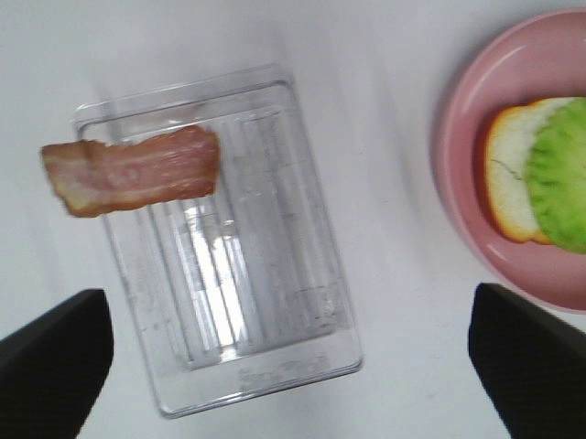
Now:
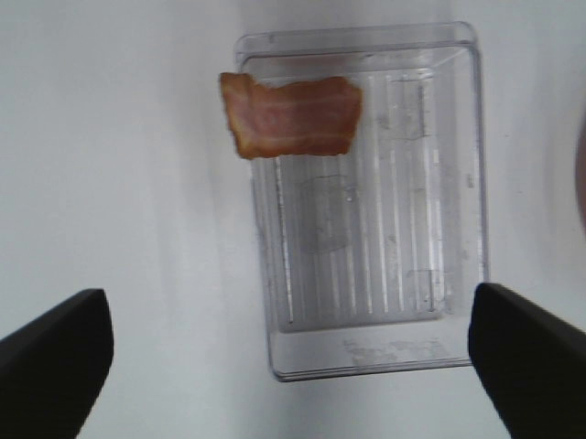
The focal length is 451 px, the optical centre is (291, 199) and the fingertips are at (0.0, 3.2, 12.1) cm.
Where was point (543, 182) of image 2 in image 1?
[404, 189]
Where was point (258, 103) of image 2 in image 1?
[111, 163]
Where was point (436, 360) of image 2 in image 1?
[316, 374]
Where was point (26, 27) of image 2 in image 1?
out of view
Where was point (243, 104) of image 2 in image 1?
[78, 168]
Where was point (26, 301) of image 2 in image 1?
out of view
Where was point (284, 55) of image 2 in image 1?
[124, 116]
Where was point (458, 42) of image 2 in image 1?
[274, 82]
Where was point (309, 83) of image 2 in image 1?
[167, 135]
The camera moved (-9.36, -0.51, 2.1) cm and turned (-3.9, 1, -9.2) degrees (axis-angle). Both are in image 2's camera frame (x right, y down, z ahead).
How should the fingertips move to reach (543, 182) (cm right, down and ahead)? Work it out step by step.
Match in image 1: (404, 189)
Lens distortion: small
Without the rotation = (404, 189) rotated by (3.9, -1, 9.2) degrees = (399, 176)
Shift in x = 399 - 543 = -144 px
Pixels from centre = 399 - 291 = 108 px
Depth = (focal length * move right - pixels from centre * move ahead) / shift = (451 * (-9.36) - 108 * 2.1) / (-144) = (-4221.36 - 226.8) / (-144) = -4448.16 / (-144) = 30.9 cm
Right of the camera: about 17.1 cm
Down from the camera: about -1.2 cm
Offset = (right, down, depth) - fingertips = (17.1, -1.2, 30.9) - (0.0, 3.2, 12.1) = (17.1, -4.4, 18.8) cm
Between the fingers? no
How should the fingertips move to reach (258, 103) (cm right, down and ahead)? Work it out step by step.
Match in image 1: (111, 163)
Lens distortion: small
Without the rotation = (111, 163) rotated by (3.9, -1, 9.2) degrees = (111, 102)
Shift in x = 111 - 258 = -147 px
Pixels from centre = 111 - 291 = -180 px
Depth = (focal length * move right - pixels from centre * move ahead) / shift = (451 * (-9.36) - (-180) * 2.1) / (-147) = (-4221.36 - (-378)) / (-147) = -3843.36 / (-147) = 26.1 cm
Right of the camera = (x - centre x) * depth / focal length = (258 - 291) * 26.1 / 451 = -1.9 cm
Down from the camera = (y - centre y) * depth / focal length = (103 - 199) * 26.1 / 451 = -5.6 cm
Offset = (right, down, depth) - fingertips = (-1.9, -5.6, 26.1) - (0.0, 3.2, 12.1) = (-1.9, -8.8, 14.0) cm
Between the fingers? no
